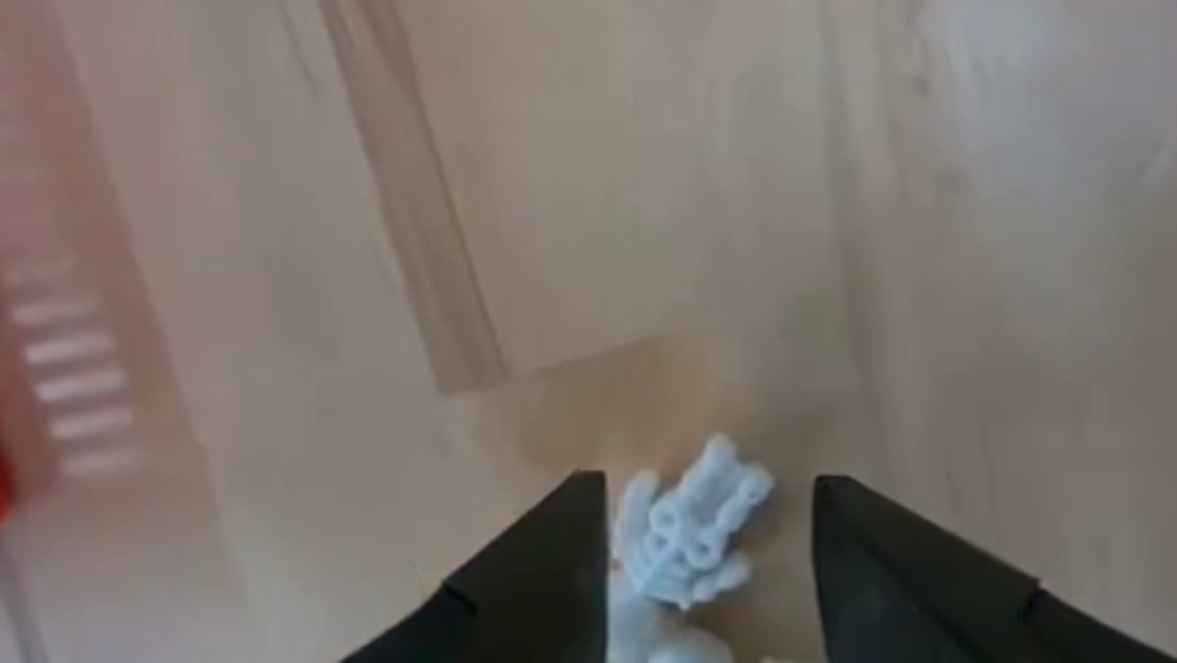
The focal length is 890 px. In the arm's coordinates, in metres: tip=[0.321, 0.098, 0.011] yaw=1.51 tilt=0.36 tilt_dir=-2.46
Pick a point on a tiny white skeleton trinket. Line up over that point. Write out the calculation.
Tiny white skeleton trinket: pixel (694, 576)
Spot straight below the gripper: (731, 486)
Offset right in the picture ≈ -0.005 m
Offset up in the picture ≈ -0.012 m
Picture right, in the arm's axes = (cos(yaw), sin(yaw)) = (cos(1.51), sin(1.51)) = (0.061, 0.998)
Picture up, in the arm's axes = (-sin(yaw), cos(yaw)) = (-0.998, 0.061)
Move = offset right × picture right + offset up × picture up = -0.005 × (0.061, 0.998) + (-0.012) × (-0.998, 0.061) = (0.012, -0.006) m
New position = tip + move = (0.321, 0.098) + (0.012, -0.006) = (0.333, 0.092) m
Distance to move = √(0.012² + (-0.006)²) = 0.013 m
Lined up to begin with (within 0.02 m)? 0.013 < 0.02, so yes
